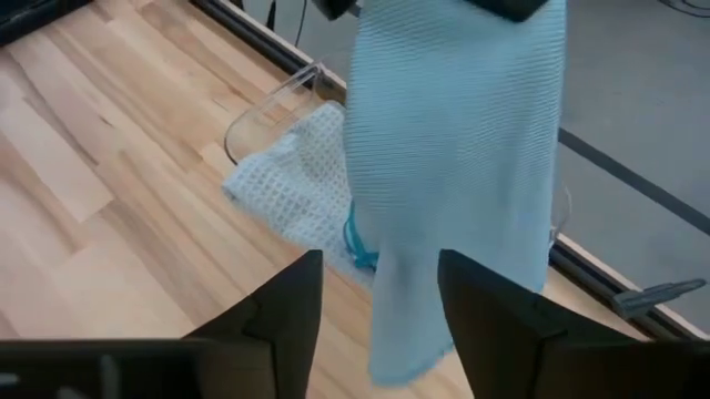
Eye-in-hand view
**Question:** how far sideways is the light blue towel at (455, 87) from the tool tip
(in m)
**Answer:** 0.022 to the right

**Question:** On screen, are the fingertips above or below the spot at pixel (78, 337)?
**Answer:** above

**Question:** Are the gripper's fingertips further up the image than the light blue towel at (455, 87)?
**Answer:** no

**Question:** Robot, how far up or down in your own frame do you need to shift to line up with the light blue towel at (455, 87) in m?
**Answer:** 0.050 up

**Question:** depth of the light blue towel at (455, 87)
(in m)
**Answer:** 0.113

